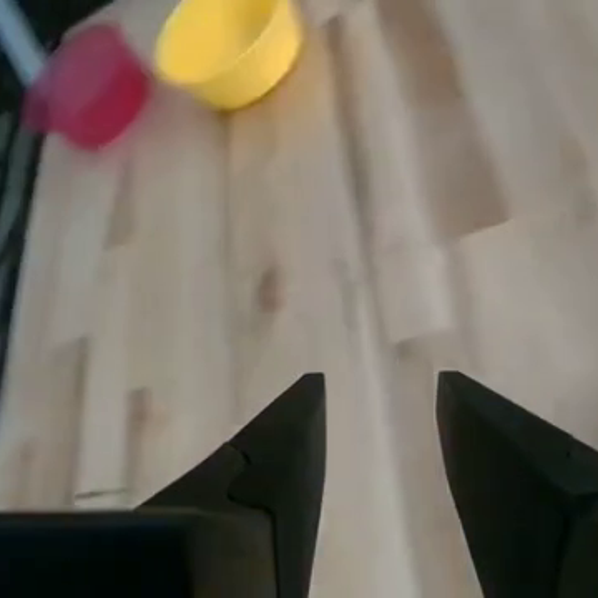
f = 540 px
1. Please report the distance between the fingertips and the yellow bowl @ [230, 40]. Answer in centimetres. A rough figure will do. Just the number.
45
